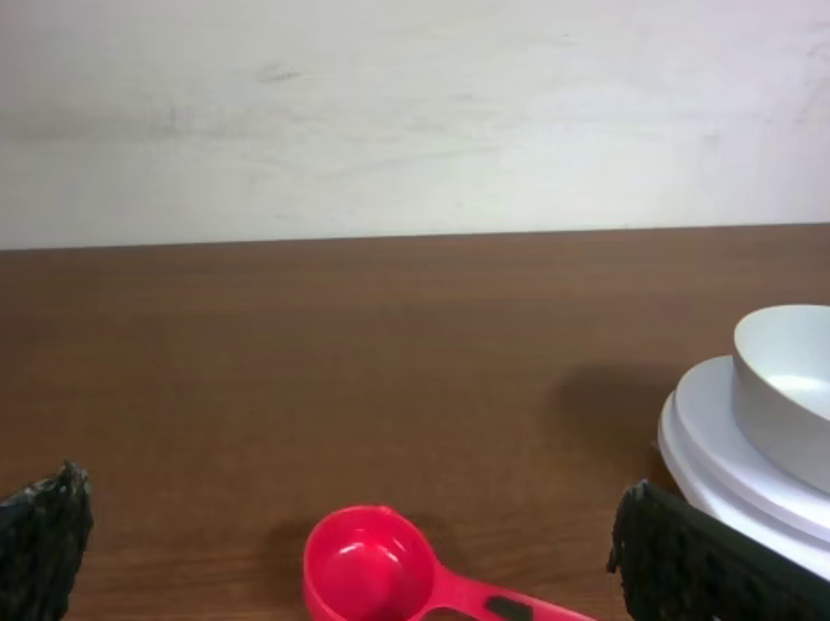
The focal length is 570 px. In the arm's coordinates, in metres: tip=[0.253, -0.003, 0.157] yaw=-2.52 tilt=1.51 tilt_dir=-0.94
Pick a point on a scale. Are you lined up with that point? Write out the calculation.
Scale: at (778, 465)
Spot straight below the gripper: below the image
Gap right in the image ≈ 0.195 m
Gap up in the image ≈ 0.130 m
Image right, in the arm's axes = (cos(yaw), sin(yaw)) = (cos(-2.52), sin(-2.52)) = (-0.813, -0.582)
Image up, in the arm's axes = (-sin(yaw), cos(yaw)) = (0.582, -0.813)
Move = gap right × image right + gap up × image up = 0.195 × (-0.813, -0.582) + 0.130 × (0.582, -0.813) = (-0.083, -0.219) m
Target = tip + move = (0.253, -0.003) + (-0.083, -0.219) = (0.170, -0.222) m
Length of the move = √((-0.083)² + (-0.219)²) = 0.234 m
Lined up (within 0.02 m)? 0.234 ≥ 0.02, so no
